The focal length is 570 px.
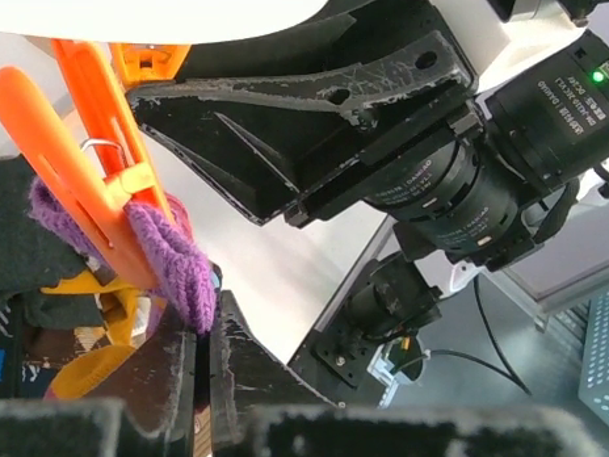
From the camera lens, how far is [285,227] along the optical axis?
79.2 centimetres

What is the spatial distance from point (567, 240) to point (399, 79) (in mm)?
798

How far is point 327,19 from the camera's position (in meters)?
0.23

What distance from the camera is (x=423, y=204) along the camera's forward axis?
0.28 m

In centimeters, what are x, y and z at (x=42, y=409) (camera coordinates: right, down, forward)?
(-1.6, 1.1, 3.2)

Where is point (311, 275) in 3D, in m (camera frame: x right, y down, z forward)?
(0.006, 0.063, 0.771)

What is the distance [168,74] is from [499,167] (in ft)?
0.57

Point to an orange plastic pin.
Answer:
[85,164]

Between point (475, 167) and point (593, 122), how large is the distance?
0.05 metres

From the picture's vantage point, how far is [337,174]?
0.24 metres

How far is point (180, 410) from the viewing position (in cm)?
7.1

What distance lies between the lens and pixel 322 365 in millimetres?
697

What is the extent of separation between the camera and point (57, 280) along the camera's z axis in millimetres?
379

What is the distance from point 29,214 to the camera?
0.38 m

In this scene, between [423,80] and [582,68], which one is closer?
[423,80]

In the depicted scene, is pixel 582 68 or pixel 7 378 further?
pixel 7 378

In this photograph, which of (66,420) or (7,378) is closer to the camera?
(66,420)

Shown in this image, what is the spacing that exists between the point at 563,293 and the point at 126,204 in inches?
37.93
